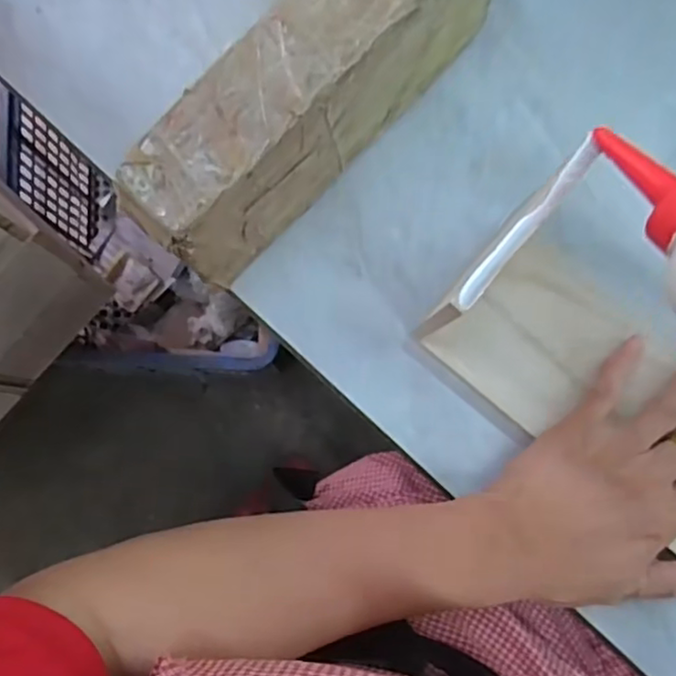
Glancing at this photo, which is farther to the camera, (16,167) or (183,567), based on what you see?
(16,167)

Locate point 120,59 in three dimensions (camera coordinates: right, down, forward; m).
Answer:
(-0.127, -0.155, 0.410)

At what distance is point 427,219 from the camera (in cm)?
39.6

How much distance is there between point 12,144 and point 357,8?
0.671 metres

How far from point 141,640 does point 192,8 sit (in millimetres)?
350

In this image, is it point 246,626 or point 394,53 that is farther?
point 394,53

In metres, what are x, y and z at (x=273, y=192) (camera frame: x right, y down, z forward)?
(-0.032, -0.066, 0.331)

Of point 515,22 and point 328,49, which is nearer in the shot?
point 328,49

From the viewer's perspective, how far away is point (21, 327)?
53.1 centimetres

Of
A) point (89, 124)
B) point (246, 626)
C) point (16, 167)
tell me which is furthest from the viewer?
point (16, 167)

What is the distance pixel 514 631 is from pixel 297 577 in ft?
0.589

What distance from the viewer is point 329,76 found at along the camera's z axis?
0.986 ft

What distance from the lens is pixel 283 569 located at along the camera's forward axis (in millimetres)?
272

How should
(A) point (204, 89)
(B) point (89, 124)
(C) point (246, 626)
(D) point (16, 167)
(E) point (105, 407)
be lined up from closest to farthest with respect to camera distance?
(C) point (246, 626) < (A) point (204, 89) < (B) point (89, 124) < (D) point (16, 167) < (E) point (105, 407)

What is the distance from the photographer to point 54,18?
415 millimetres

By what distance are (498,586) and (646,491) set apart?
94 millimetres

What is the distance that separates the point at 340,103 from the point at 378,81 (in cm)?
2.9

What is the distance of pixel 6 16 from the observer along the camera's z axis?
41.4 cm

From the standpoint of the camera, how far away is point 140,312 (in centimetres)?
106.3

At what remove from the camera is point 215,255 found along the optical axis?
335 millimetres

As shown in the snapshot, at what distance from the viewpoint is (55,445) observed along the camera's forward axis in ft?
3.475

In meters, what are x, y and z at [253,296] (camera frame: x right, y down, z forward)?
(-0.050, -0.020, 0.390)

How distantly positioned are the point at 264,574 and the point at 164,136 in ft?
0.629
